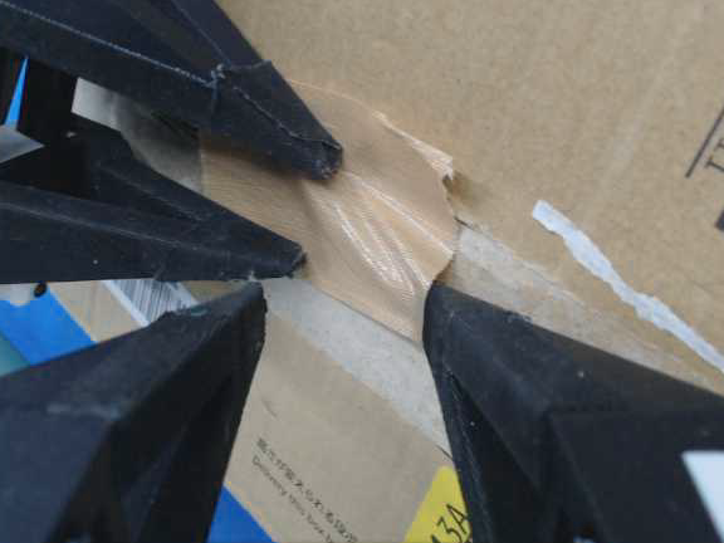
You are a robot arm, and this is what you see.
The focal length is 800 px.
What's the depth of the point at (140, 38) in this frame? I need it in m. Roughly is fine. 0.11
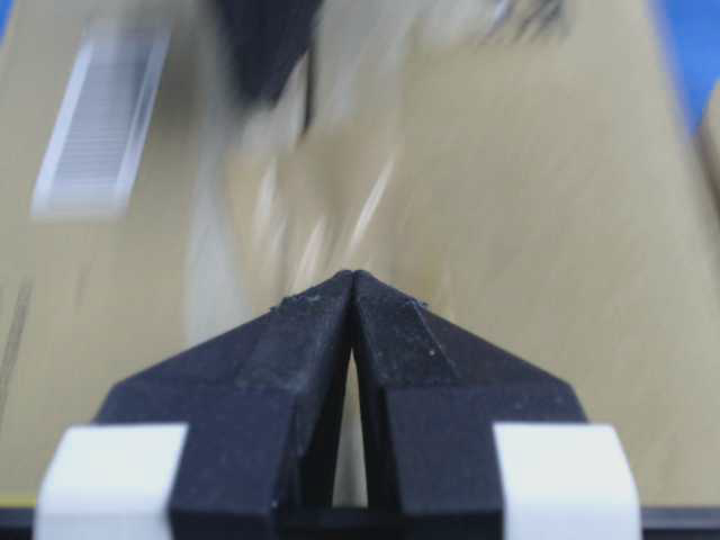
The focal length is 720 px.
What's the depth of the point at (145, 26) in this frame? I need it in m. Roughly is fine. 0.22
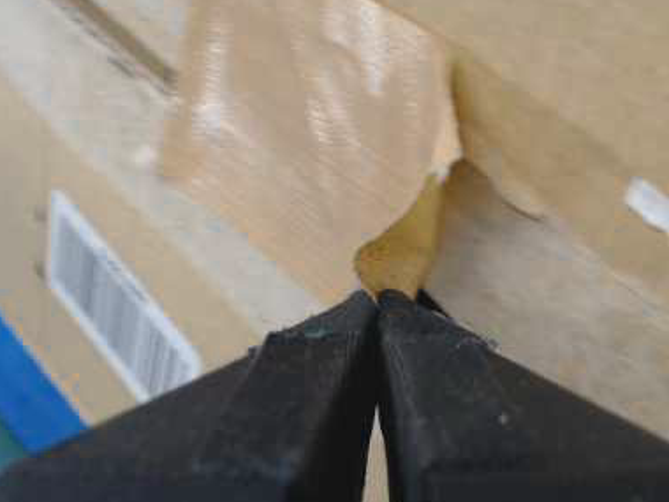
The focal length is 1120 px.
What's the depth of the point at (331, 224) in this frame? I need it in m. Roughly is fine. 0.17
